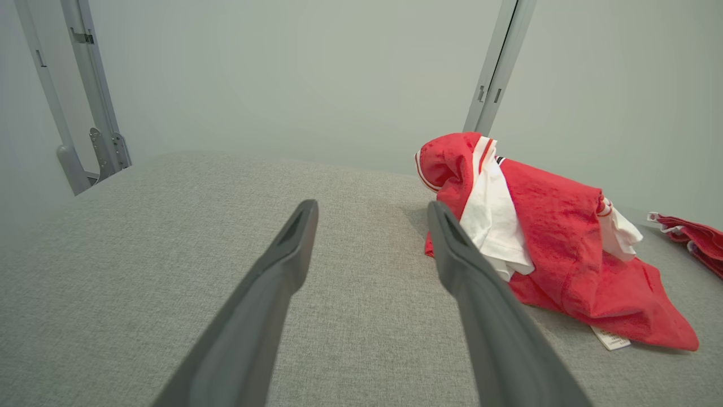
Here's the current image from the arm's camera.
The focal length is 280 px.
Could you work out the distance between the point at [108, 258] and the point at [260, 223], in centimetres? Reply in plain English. It comes to 13.9 centimeters.
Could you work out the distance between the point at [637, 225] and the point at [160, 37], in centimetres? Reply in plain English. It comes to 106.9 centimeters.
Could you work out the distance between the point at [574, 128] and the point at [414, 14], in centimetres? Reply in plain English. It comes to 51.3 centimeters.
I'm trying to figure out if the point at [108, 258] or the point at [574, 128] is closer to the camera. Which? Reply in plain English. The point at [108, 258] is closer.
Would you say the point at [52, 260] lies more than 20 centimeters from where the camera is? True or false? True
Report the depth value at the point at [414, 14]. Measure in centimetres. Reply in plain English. Somewhere near 61.4 centimeters.
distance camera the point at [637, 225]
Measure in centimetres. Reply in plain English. 44.6 centimeters.
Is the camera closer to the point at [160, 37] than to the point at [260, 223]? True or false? False
